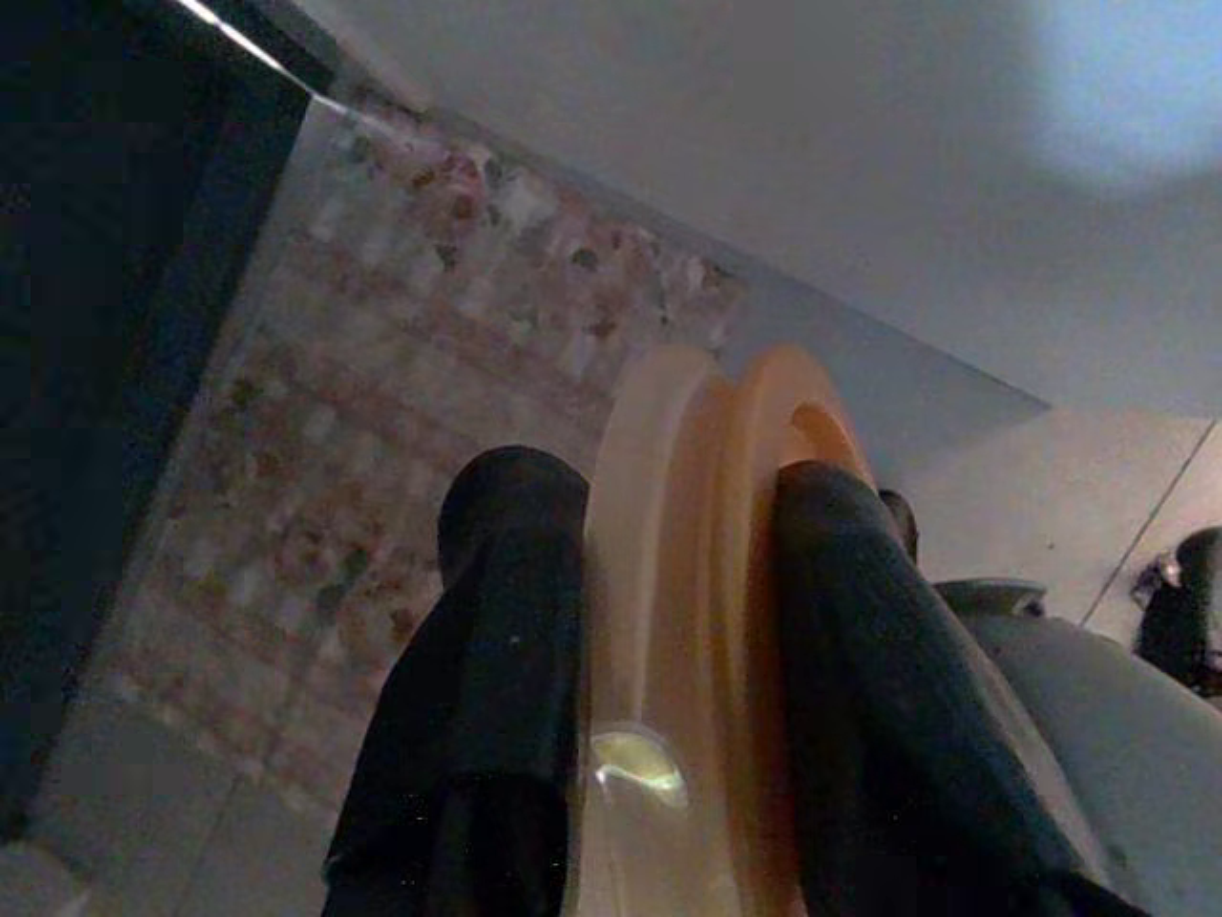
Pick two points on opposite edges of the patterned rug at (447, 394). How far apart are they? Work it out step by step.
True size ≈ 64.2 cm
Edges: (252, 775), (555, 186)
Size in the image = √((555 - 252)² + (775 - 186)²) = 662 px
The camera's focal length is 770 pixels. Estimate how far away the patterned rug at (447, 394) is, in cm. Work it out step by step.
Depth = focal length · true size / size in the image = 770 · 64.2 / 662 = 74.7 cm
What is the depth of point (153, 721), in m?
0.777
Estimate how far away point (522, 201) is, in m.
0.668
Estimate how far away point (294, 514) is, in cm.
73.1
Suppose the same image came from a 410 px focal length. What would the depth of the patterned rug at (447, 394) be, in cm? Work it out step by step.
Depth = focal length · true size / size in the image = 410 · 64.2 / 662 = 39.8 cm
